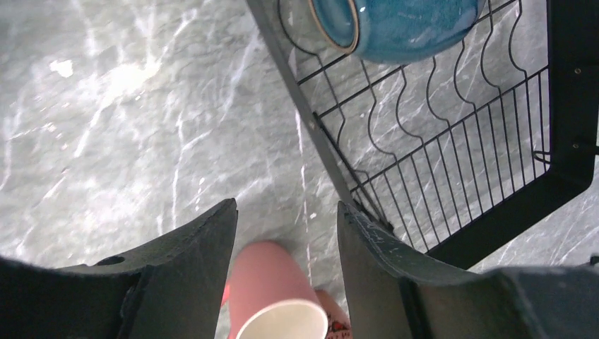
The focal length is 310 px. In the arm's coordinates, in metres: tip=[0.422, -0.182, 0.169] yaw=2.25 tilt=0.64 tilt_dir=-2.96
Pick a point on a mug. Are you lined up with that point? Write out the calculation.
Mug: pixel (392, 31)
Going straight down, the gripper lands at: (238, 139)
Gap right in the picture ≈ 0.083 m
Gap up in the picture ≈ 0.086 m
Picture right, in the arm's axes = (cos(yaw), sin(yaw)) = (cos(2.25), sin(2.25)) = (-0.628, 0.778)
Picture up, in the arm's axes = (-sin(yaw), cos(yaw)) = (-0.778, -0.628)
Move = gap right × picture right + gap up × picture up = 0.083 × (-0.628, 0.778) + 0.086 × (-0.778, -0.628) = (-0.119, 0.011) m
Goal = tip + move = (0.422, -0.182) + (-0.119, 0.011) = (0.303, -0.171) m
Length of the move = √((-0.119)² + 0.011²) = 0.120 m
Lined up (within 0.02 m)? 0.120 ≥ 0.02, so no
